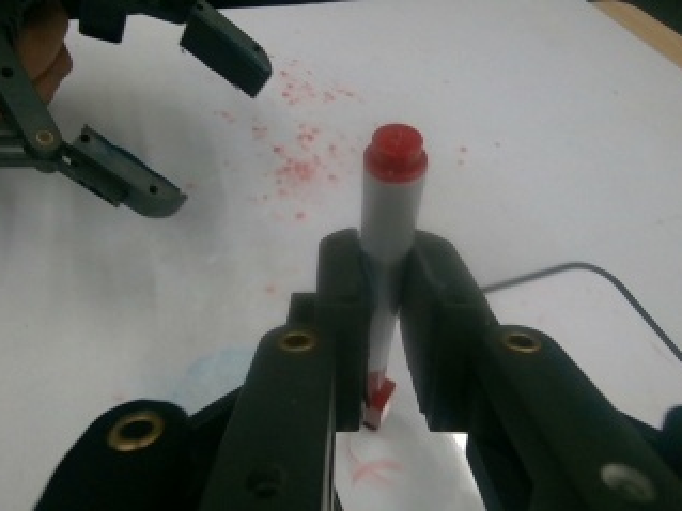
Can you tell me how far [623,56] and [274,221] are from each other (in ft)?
1.064

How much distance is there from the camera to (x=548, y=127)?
29.6 centimetres

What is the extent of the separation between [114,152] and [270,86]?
0.158 metres

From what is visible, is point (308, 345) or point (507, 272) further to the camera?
point (507, 272)

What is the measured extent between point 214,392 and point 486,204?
6.45 inches

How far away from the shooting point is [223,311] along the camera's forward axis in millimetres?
192

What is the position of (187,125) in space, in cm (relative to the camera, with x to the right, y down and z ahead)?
(-8.7, -7.4, 26.3)

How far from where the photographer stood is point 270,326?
0.190 meters

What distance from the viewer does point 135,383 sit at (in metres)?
0.170

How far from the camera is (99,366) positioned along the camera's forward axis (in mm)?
173

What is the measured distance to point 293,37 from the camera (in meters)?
0.333

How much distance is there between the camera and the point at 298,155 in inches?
10.09

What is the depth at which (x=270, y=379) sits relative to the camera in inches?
2.52

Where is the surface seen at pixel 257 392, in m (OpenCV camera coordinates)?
(-0.011, 0.018, 0.061)

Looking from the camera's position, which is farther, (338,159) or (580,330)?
(338,159)

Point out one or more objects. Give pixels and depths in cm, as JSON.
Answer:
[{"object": "marker", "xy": [388, 229], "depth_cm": 8.9}, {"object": "little red scribble", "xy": [375, 467], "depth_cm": 15.7}]

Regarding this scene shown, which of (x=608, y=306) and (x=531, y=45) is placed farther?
(x=531, y=45)

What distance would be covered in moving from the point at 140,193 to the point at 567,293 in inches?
7.24
